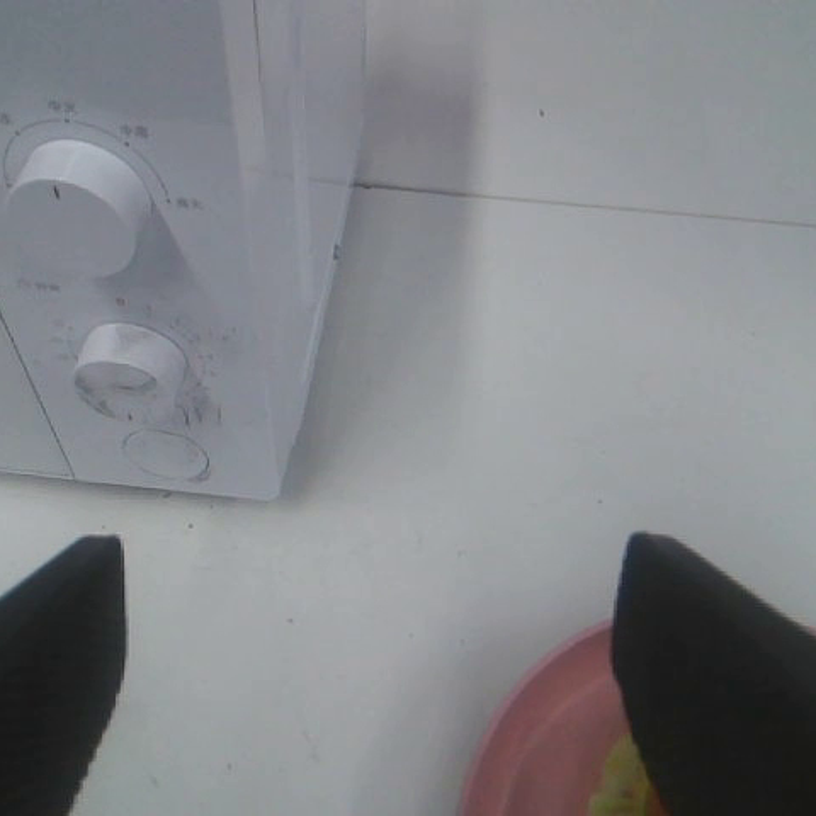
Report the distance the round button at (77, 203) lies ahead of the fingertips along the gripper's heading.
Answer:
13.5cm
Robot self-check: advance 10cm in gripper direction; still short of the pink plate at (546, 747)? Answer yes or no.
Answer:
yes
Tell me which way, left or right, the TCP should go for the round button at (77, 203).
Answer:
left
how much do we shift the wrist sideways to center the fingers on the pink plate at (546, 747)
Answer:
right: 6.7cm
